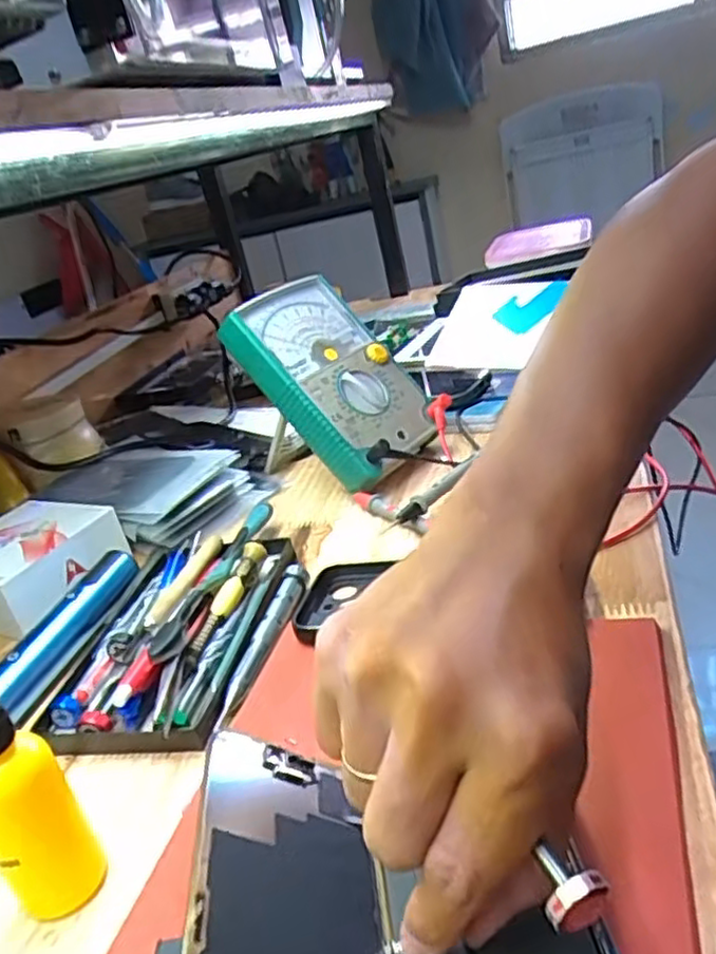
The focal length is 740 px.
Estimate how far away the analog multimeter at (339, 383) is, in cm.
57.0
